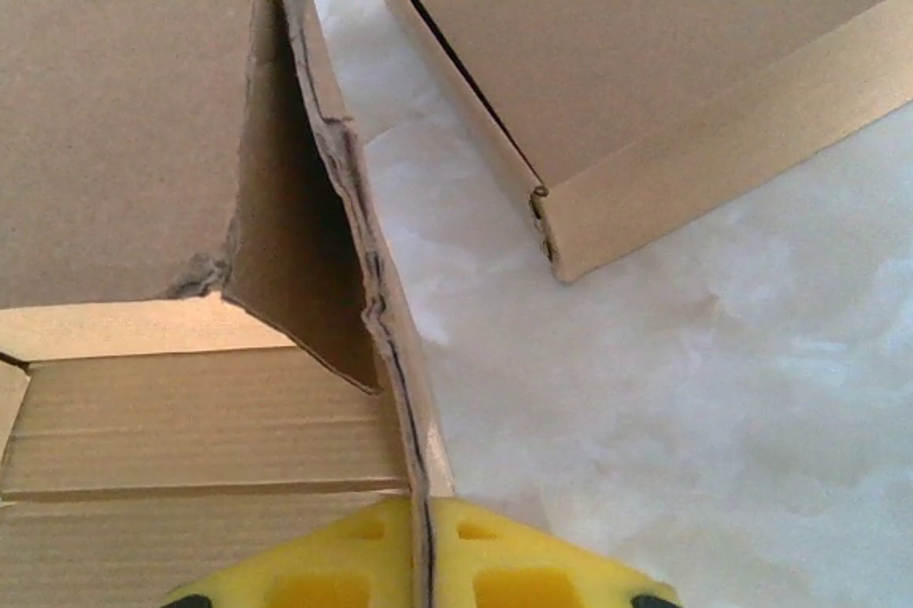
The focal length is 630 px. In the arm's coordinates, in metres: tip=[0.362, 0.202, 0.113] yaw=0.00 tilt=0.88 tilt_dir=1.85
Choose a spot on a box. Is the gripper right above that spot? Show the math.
Box: pixel (137, 165)
Spot straight below the gripper: (531, 539)
Gap right in the image ≈ -0.029 m
Gap up in the image ≈ 0.047 m
Image right, in the arm's axes = (cos(yaw), sin(yaw)) = (cos(0.00), sin(0.00)) = (1.000, 0.000)
Image up, in the arm's axes = (-sin(yaw), cos(yaw)) = (0.000, 1.000)
Move = gap right × image right + gap up × image up = -0.029 × (1.000, 0.000) + 0.047 × (0.000, 1.000) = (-0.029, 0.047) m
Target = tip + move = (0.362, 0.202) + (-0.029, 0.047) = (0.333, 0.249) m
Length of the move = √((-0.029)² + 0.047²) = 0.055 m
Lined up (within 0.02 m)? 0.055 ≥ 0.02, so no
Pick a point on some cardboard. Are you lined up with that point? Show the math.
Cardboard: pixel (645, 62)
Spot straight below the gripper: (531, 539)
Gap right in the image ≈ 0.048 m
Gap up in the image ≈ 0.120 m
Image right, in the arm's axes = (cos(yaw), sin(yaw)) = (cos(0.00), sin(0.00)) = (1.000, 0.000)
Image up, in the arm's axes = (-sin(yaw), cos(yaw)) = (0.000, 1.000)
Move = gap right × image right + gap up × image up = 0.048 × (1.000, 0.000) + 0.120 × (0.000, 1.000) = (0.048, 0.120) m
Target = tip + move = (0.362, 0.202) + (0.048, 0.120) = (0.410, 0.322) m
Length of the move = √(0.048² + 0.120²) = 0.129 m
Lined up (within 0.02 m)? 0.129 ≥ 0.02, so no
